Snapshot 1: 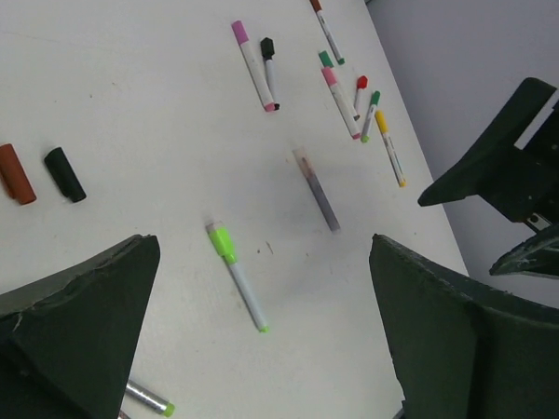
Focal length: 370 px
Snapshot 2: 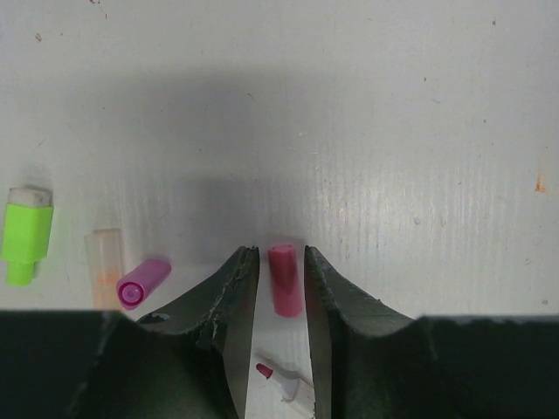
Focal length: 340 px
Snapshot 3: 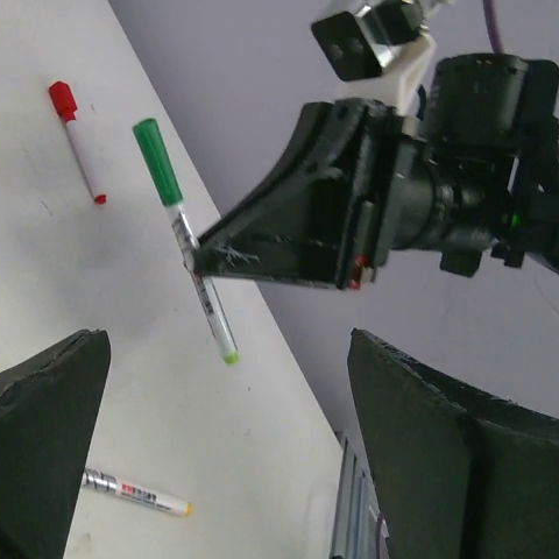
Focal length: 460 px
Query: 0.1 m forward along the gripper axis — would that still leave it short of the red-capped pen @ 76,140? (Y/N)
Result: Y.
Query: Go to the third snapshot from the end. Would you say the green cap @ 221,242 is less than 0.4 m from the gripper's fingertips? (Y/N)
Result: Y.
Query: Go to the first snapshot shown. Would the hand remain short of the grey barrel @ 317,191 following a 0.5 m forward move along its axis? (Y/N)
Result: N.
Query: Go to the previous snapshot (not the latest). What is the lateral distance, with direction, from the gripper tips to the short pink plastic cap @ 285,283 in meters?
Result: right 0.003
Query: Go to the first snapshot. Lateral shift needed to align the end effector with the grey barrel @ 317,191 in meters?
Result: right 0.067
